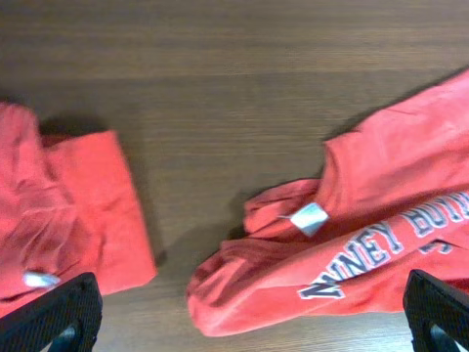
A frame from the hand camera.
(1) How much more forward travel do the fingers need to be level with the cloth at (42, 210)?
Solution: 20.3 cm along the approach axis.
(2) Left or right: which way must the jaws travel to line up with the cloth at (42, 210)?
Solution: That's left.
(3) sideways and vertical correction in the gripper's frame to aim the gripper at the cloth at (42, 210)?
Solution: Move 21.8 cm left and 10.1 cm down.
